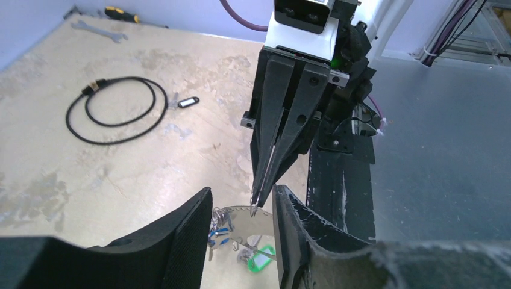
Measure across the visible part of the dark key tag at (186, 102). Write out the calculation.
Actual size ≈ 4.7 cm
Endpoints: (178, 105), (199, 98)
Size in the image = √((199 - 178)² + (105 - 98)²) = 22 px
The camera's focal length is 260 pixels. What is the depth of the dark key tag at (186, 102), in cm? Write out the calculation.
Depth = focal length · actual size / size in the image = 260 · 4.7 / 22 = 55.5 cm
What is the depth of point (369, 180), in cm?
46.7
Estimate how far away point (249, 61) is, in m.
0.662
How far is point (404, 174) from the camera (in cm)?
47.8
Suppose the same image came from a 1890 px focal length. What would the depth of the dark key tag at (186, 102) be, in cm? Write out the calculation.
Depth = focal length · actual size / size in the image = 1890 · 4.7 / 22 = 403.8 cm
